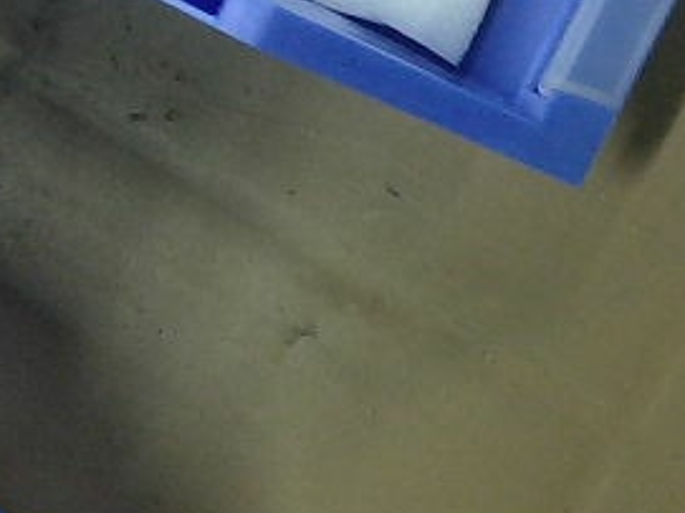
| depth reading for pixel column 61, row 309 | 42.1 centimetres |
| depth reading for pixel column 256, row 398 | 41.8 centimetres |
| depth reading for pixel column 269, row 476 | 42.3 centimetres |
| depth reading for pixel column 506, row 440 | 41.0 centimetres |
| depth reading for pixel column 279, row 483 | 42.3 centimetres |
| depth reading for pixel column 410, row 360 | 40.9 centimetres |
| camera depth of pixel column 87, row 304 | 42.0 centimetres |
